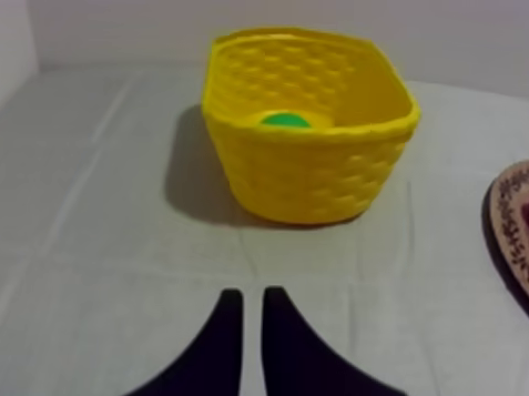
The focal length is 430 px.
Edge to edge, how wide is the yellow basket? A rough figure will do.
~17 cm.
